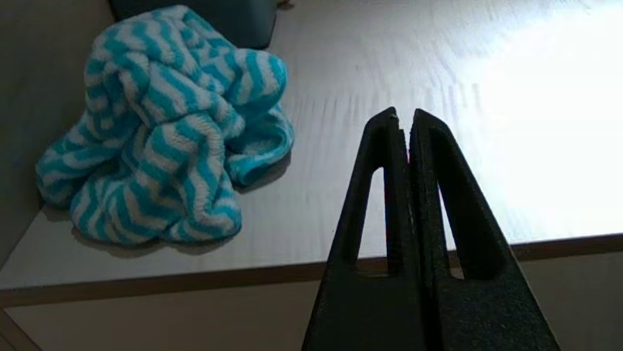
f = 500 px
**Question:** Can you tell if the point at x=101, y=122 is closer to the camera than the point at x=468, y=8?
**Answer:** yes

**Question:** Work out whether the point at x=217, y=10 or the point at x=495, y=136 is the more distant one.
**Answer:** the point at x=217, y=10

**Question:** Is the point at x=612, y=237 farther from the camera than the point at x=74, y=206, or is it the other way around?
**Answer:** the point at x=74, y=206

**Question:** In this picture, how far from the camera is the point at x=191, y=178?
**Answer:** 35.5 cm

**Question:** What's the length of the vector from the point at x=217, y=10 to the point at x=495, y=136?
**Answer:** 32.4 cm

